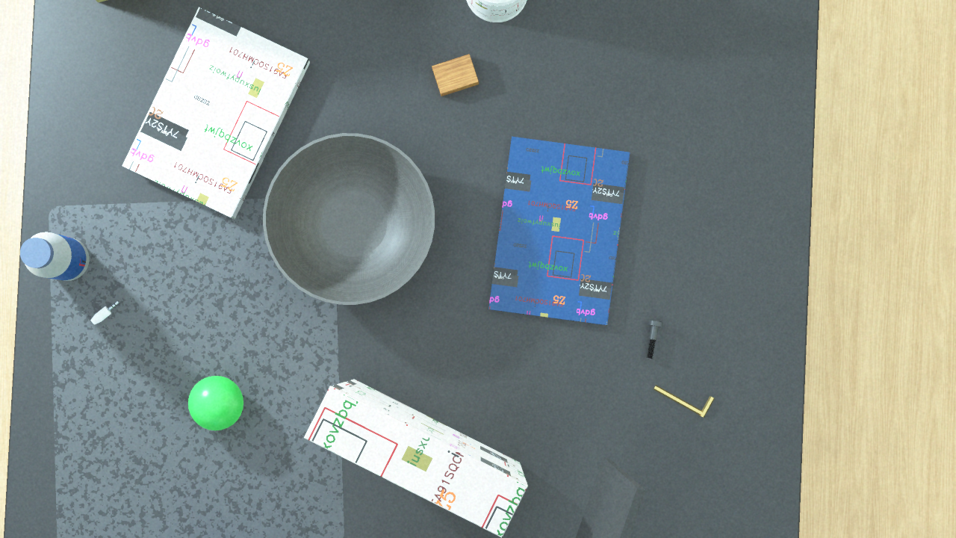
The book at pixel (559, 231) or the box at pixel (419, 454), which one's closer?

box

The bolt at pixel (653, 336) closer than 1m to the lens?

no

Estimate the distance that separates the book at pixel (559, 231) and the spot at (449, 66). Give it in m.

0.21

